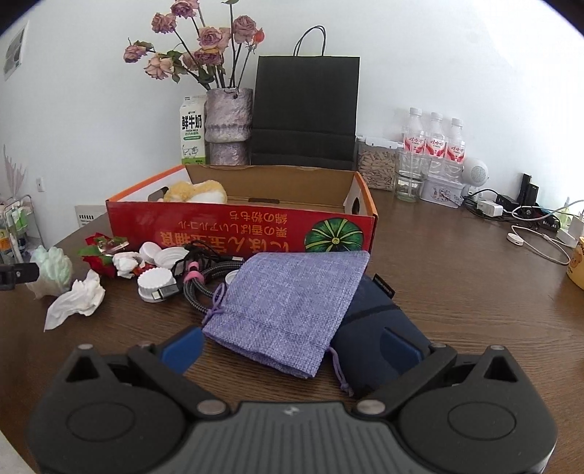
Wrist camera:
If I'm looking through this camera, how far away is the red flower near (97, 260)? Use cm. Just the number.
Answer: 24.5
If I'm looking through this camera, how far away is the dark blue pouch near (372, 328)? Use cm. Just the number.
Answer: 17.9
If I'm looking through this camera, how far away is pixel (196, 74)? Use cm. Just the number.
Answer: 55.3
